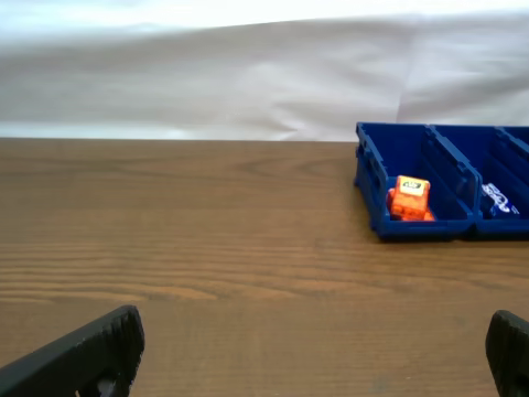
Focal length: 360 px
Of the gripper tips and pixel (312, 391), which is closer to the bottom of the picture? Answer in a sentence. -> Pixel (312, 391) is nearer the bottom of the picture than the gripper tips.
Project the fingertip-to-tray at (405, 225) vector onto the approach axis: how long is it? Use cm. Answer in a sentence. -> Along the gripper's pointing direction, the tray at (405, 225) lies ahead of the fingertips by 25.4 cm.
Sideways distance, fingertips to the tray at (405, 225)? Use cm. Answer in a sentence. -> To line the gripper up with the tray at (405, 225), it needs to move 8.5 cm right.
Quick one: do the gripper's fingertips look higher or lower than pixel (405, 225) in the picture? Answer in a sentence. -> In the picture, the gripper's fingertips appear lower than pixel (405, 225).
